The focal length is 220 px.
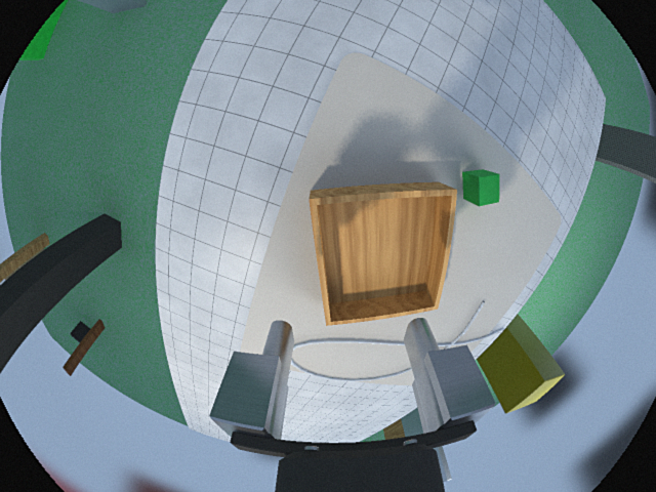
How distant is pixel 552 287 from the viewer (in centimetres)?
132.5

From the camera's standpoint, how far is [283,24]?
0.110 m

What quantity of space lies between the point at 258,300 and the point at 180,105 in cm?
20.1

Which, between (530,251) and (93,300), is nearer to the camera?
(530,251)

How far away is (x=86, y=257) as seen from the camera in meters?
0.669

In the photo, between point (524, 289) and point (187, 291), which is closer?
point (187, 291)

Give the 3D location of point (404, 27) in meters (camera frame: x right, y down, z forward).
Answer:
(0.062, -0.177, 0.112)

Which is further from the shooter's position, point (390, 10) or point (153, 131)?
point (153, 131)

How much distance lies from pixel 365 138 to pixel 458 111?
89 millimetres

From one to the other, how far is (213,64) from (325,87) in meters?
0.095

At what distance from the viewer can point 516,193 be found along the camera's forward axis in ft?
0.575

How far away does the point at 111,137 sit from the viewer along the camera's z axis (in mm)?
709

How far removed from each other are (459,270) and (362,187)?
143 mm

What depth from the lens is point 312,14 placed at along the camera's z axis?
0.108 m

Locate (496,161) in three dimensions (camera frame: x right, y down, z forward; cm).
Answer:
(16.1, -8.1, 16.2)

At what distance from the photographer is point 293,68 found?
13.0 centimetres

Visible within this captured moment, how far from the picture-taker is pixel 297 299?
0.219 m

